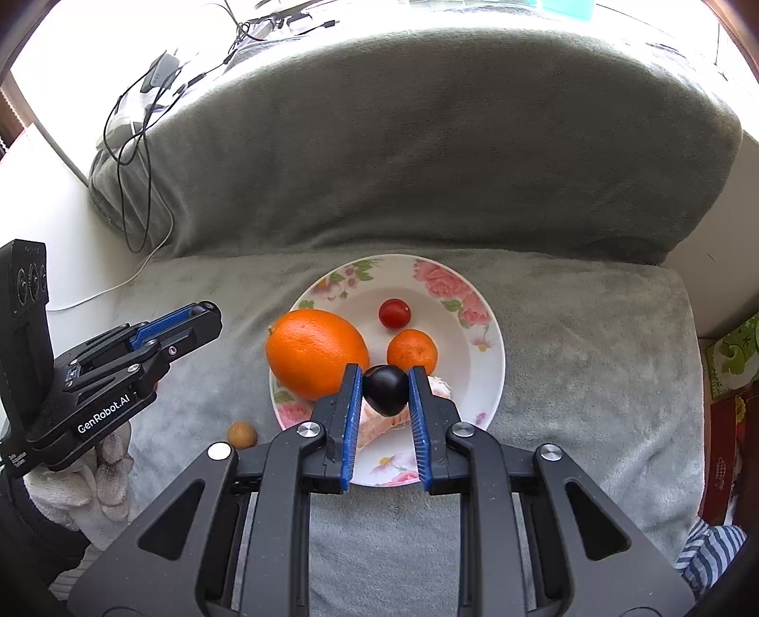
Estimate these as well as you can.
Question: where is the small brown longan relative to the camera? answer as x, y, z in m, using x right, y down, z forward.
Answer: (-0.118, 0.115, 0.207)

